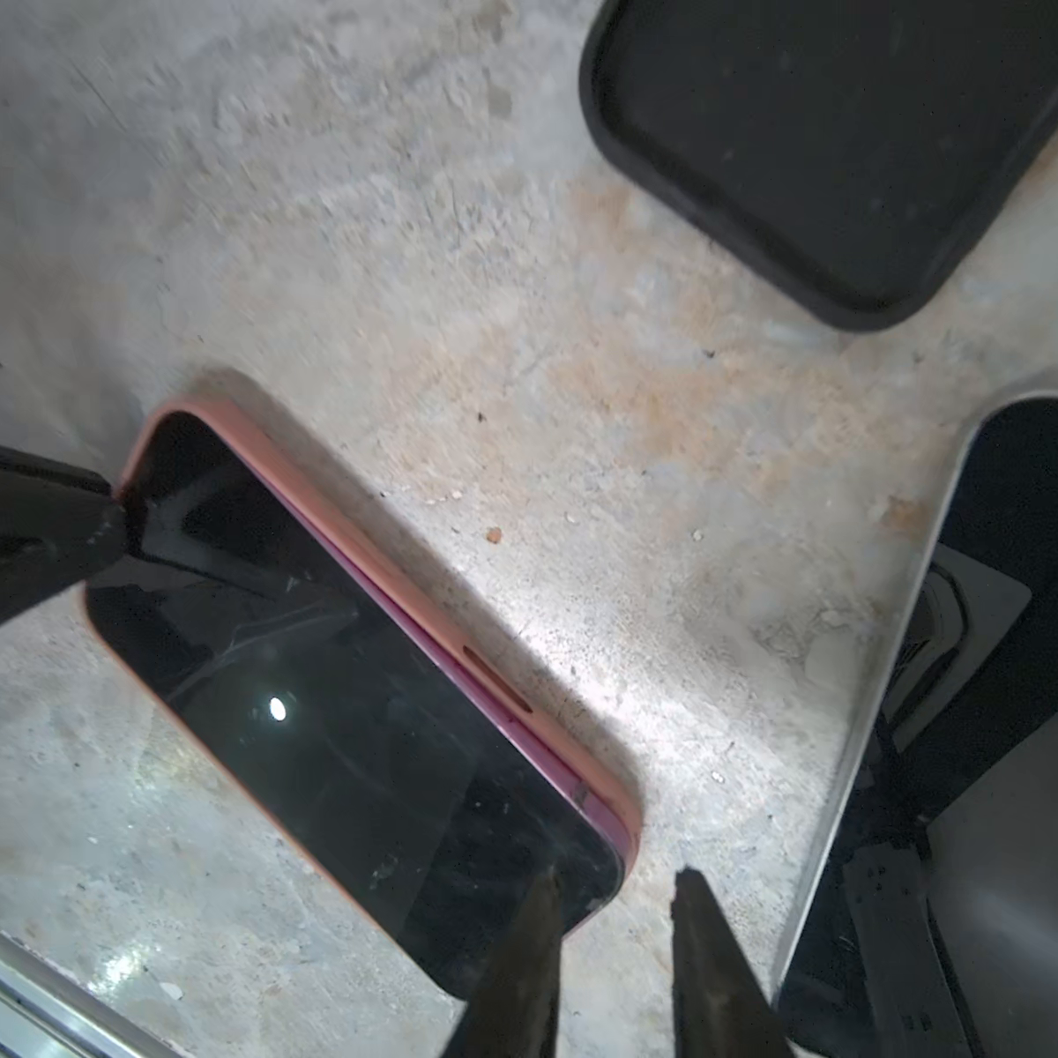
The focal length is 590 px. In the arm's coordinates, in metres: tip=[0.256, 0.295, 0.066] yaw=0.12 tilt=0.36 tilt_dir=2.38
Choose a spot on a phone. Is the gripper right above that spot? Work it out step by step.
Phone: at (432, 791)
Going straight down, the gripper lands at: (645, 754)
Error right in the image ≈ -0.049 m
Error up in the image ≈ -0.008 m
Image right, in the arm's axes = (cos(yaw), sin(yaw)) = (cos(0.12), sin(0.12)) = (0.993, 0.120)
Image up, in the arm's axes = (-sin(yaw), cos(yaw)) = (-0.120, 0.993)
Move = error right · image right + error up · image up = -0.049 · (0.993, 0.120) + (-0.008) · (-0.120, 0.993) = (-0.048, -0.014) m
New position = tip + move = (0.256, 0.295) + (-0.048, -0.014) = (0.208, 0.281) m
Distance to move = √((-0.048)² + (-0.014)²) = 0.050 m
Lined up (within 0.02 m)? 0.050 ≥ 0.02, so no
